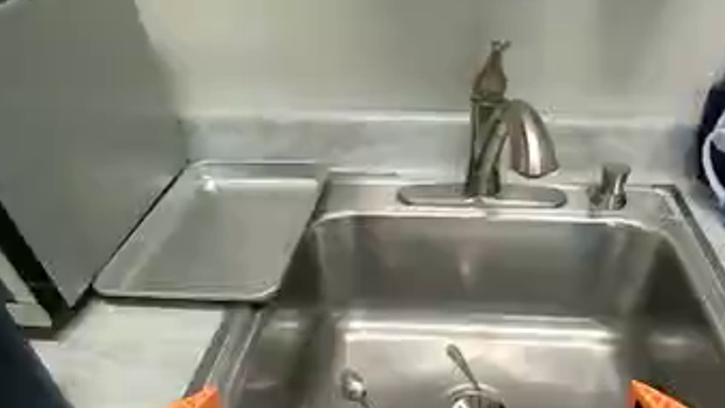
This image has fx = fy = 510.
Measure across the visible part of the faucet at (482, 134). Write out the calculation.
Actual span ≈ 19.6 cm
Edge pixels: (482, 65), (482, 202)
Span in the image = 202 - 65 = 137 px
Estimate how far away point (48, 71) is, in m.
0.539
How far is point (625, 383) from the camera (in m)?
0.784
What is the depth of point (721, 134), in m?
0.704
